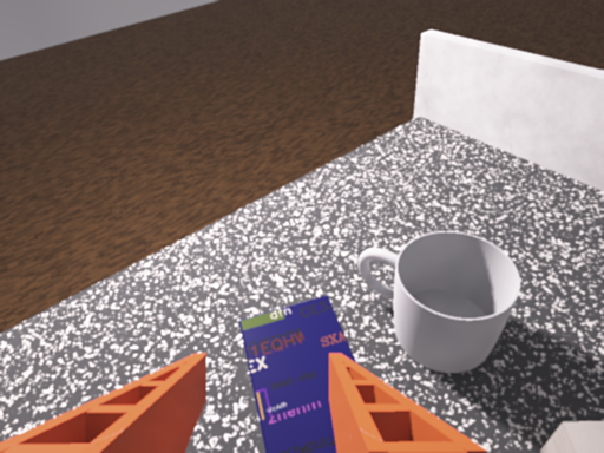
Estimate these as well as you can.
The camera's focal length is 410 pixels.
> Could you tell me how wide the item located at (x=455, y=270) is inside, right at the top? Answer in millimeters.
approximately 86 mm
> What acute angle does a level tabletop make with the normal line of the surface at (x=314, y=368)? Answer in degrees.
approximately 90°
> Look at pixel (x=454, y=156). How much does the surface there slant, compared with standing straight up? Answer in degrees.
approximately 90°
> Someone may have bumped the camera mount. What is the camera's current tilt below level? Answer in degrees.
approximately 42°
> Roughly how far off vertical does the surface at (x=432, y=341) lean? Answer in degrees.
approximately 2°
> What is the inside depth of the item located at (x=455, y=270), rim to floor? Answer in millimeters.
approximately 73 mm
